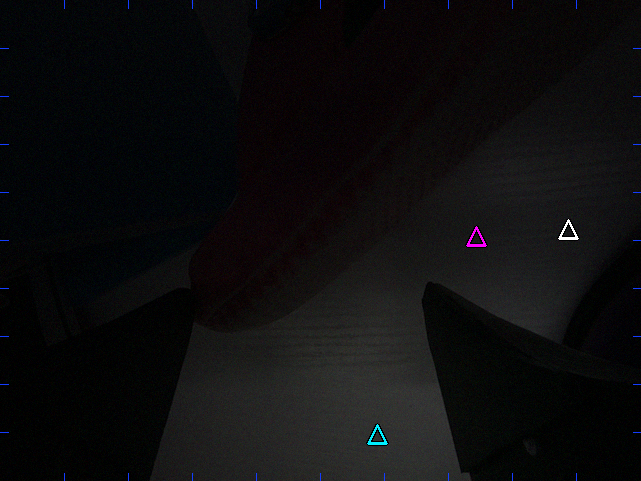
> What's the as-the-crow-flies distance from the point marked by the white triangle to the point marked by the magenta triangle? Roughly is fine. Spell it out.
Four centimetres.
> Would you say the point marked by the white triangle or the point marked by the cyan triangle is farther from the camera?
The point marked by the cyan triangle.
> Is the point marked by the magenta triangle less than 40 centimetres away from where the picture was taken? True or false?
True.
